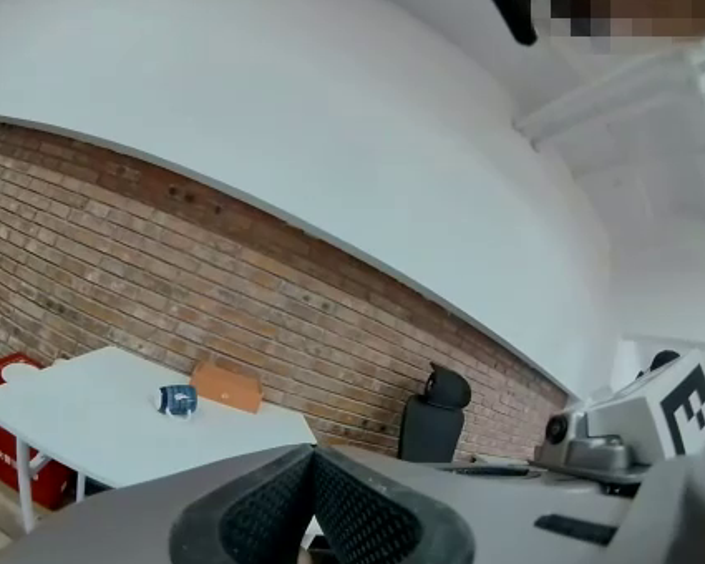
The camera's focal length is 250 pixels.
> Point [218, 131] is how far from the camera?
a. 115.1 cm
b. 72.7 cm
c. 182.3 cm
b.
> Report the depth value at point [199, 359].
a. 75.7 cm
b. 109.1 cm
a.
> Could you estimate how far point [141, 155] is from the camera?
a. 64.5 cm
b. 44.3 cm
a.
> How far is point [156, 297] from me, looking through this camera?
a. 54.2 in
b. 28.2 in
b.
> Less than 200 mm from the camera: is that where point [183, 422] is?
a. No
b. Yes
a.
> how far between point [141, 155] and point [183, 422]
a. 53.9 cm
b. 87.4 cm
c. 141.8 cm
b.
